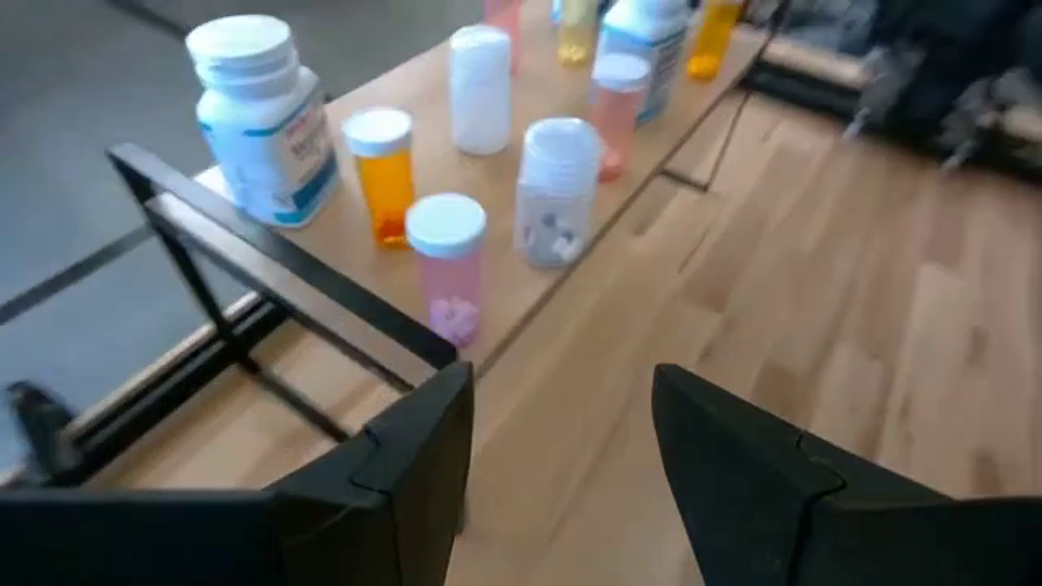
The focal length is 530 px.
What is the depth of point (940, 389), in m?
0.40
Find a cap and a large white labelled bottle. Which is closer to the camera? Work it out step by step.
Cap: at (446, 214), depth ≈ 18.0 cm
Large white labelled bottle: at (258, 108), depth ≈ 21.2 cm
Comparison: 18.0 < 21.2
Closer to the camera: cap
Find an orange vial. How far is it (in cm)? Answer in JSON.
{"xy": [378, 129], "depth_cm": 21.0}
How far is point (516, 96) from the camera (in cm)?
35.3
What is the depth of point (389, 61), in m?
2.43
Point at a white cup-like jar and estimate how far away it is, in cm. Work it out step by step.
Location: (479, 43)
Endpoints: (450, 89), (510, 89)
Size in the image = 510 − 450 = 60 px
Real size ≈ 3.2 cm
Depth = focal length × real size ÷ size in the image = 530 × 3.2 ÷ 60 = 28.3 cm
